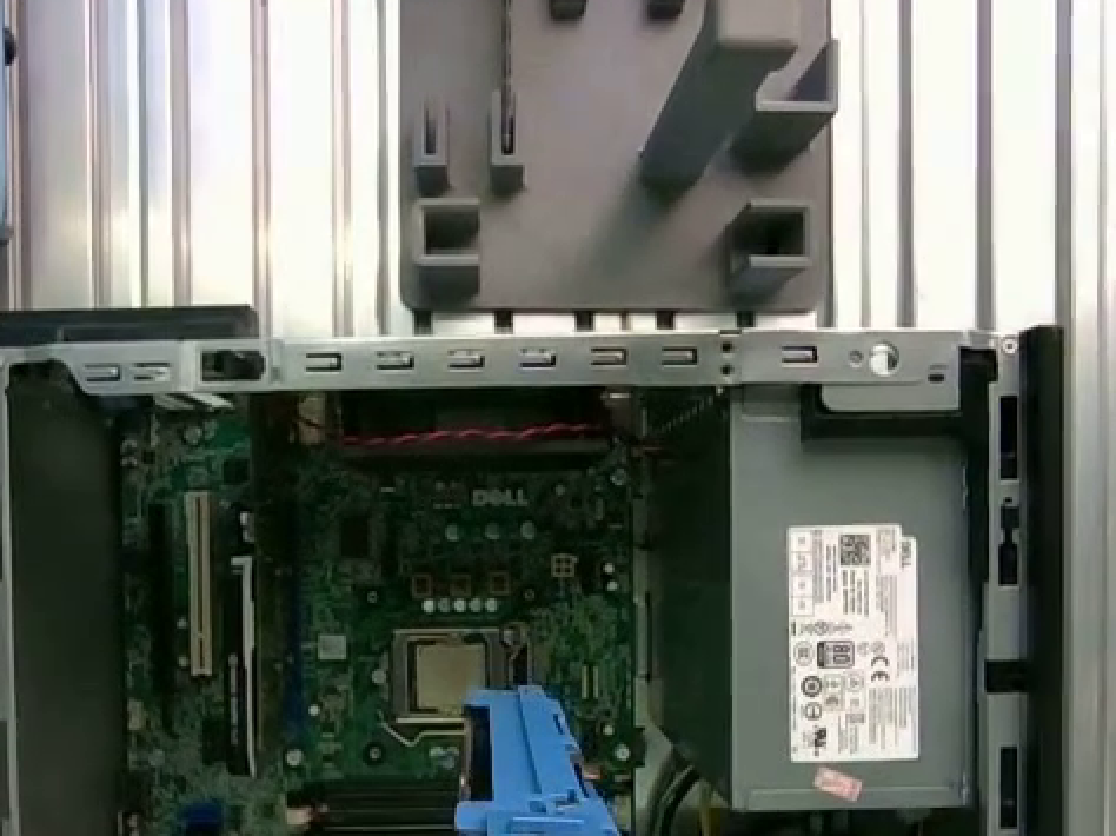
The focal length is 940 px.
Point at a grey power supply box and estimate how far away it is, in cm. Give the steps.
Pixel: (853, 618)
Endpoints: (832, 395), (841, 807)
Size in pixels = √((841 − 832)² + (807 − 395)²) = 412 px
Actual size ≈ 13.4 cm
Depth = focal length × actual size ÷ size in pixels = 940 × 13.4 ÷ 412 = 30.6 cm
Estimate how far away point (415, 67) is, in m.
0.445
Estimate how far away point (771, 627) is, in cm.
30.4
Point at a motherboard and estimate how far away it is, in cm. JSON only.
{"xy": [408, 571], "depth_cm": 44.5}
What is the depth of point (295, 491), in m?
0.442
